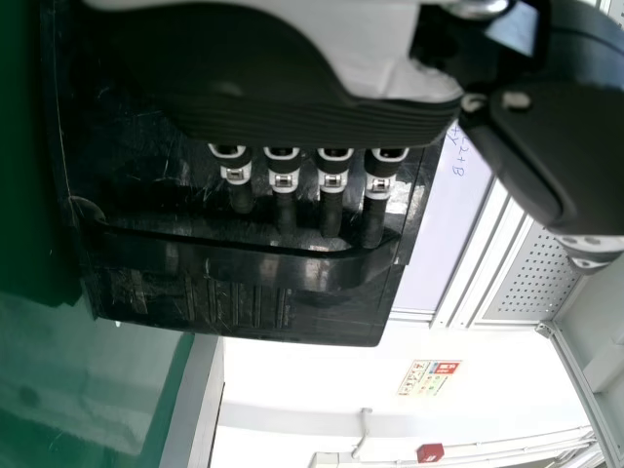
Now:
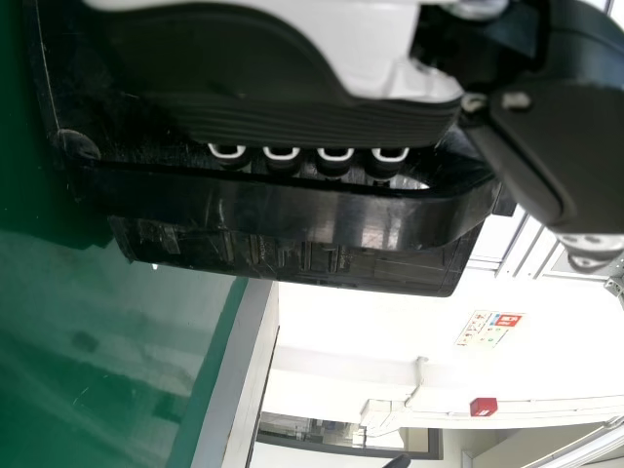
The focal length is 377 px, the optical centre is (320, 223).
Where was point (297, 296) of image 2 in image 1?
[241, 354]
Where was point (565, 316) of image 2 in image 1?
[501, 360]
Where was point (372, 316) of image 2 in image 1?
[315, 371]
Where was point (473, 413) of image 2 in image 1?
[420, 460]
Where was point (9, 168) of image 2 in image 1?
[1, 237]
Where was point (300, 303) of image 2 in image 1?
[244, 360]
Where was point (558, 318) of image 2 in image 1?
[495, 362]
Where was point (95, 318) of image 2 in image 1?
[64, 371]
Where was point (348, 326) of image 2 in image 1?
[291, 381]
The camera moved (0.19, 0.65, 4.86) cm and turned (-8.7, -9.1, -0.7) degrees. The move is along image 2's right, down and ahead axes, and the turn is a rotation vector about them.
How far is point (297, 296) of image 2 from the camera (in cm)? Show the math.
Same point in image 1: (241, 354)
Lens distortion: too large to triangulate
Estimated depth ≈ 102.1 cm
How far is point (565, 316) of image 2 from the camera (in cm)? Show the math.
Same point in image 1: (501, 360)
Lens distortion: too large to triangulate
Estimated depth ≈ 92.3 cm
